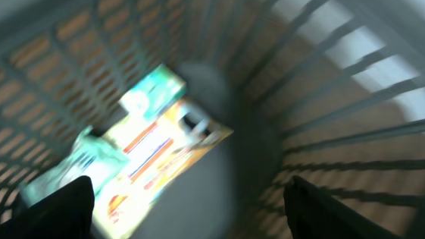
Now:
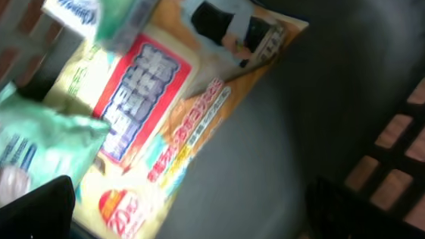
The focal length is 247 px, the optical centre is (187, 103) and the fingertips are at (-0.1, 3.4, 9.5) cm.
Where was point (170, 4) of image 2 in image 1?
[174, 109]
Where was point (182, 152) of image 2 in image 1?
[164, 178]
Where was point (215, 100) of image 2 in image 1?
[184, 156]
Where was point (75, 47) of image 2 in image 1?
[121, 117]
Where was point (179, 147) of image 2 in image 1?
[163, 175]
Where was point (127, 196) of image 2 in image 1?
[127, 198]
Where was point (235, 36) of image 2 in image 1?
[198, 130]
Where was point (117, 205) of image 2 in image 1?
[119, 204]
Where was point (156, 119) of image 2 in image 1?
[154, 159]
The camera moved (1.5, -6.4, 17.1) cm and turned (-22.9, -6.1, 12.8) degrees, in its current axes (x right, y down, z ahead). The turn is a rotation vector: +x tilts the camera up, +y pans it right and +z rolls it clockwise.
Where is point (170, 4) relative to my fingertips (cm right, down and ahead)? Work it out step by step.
In image 1: (174, 109)
Lens distortion: small
Without the rotation = (174, 109) rotated by (22.9, 6.1, -12.8) degrees = (191, 6)
Parallax in x = 191 − 170 = 21 px
Pixels from centre = 191 − 187 = 4 px
Depth = (focal length × move right − pixels from centre × move ahead) ÷ parallax = (247 × 1.5 − 4 × 17.1) ÷ 21 = (370.5 − 68.4) ÷ 21 = 302.1 ÷ 21 = 14.4 cm
Right of the camera = (x − centre x) × depth ÷ focal length = (170 − 187) × 14.4 ÷ 247 = -1.0 cm
Down from the camera = (y − centre y) × depth ÷ focal length = (4 − 103) × 14.4 ÷ 247 = -5.8 cm
Offset = (right, down, depth) − fingertips = (-1.0, -5.8, 14.4) − (-0.1, 3.4, 9.5) = (-0.9, -9.2, 4.9) cm
Between the fingers? no
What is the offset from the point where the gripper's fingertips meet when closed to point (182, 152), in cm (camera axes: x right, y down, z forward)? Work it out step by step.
In image 1: (164, 178)
Lens distortion: small
Without the rotation = (164, 178) rotated by (22.9, 6.1, -12.8) degrees = (197, 78)
Parallax in y = 78 − 152 = -74 px
Pixels from centre = 78 − 103 = -25 px
Depth = (focal length × move down − pixels from centre × move ahead) ÷ parallax = (247 × (-6.4) − (-25) × 17.1) ÷ (-74) = (-1580.8 − (-427.5)) ÷ (-74) = -1153.3 ÷ (-74) = 15.6 cm
Right of the camera = (x − centre x) × depth ÷ focal length = (182 − 187) × 15.6 ÷ 247 = -0.3 cm
Down from the camera = (y − centre y) × depth ÷ focal length = (152 − 103) × 15.6 ÷ 247 = 3.1 cm
Offset = (right, down, depth) − fingertips = (-0.3, 3.1, 15.6) − (-0.1, 3.4, 9.5) = (-0.2, -0.3, 6.1) cm
Between the fingers? no
